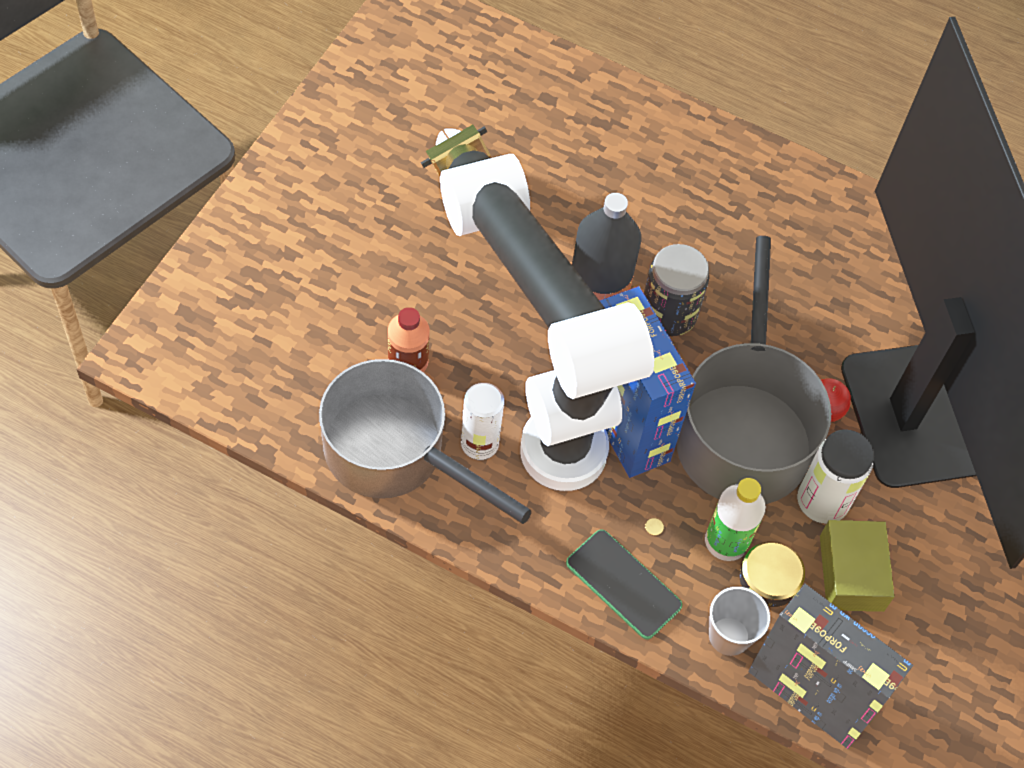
Prompt: How much distance separates the camera from the spot at pixel column 768, row 750? (Unit: cm)
Response: Looks like 299 centimeters.

Prompt: How far is the bottle seen at column 735, row 520 from where the picture was taken? (Unit: cm)
Response: Roughly 217 centimeters.

Prompt: Estimate the camera's range to the spot at pixel column 818, row 212. (Unit: cm)
Response: The camera is 258 centimeters from the spot at pixel column 818, row 212.

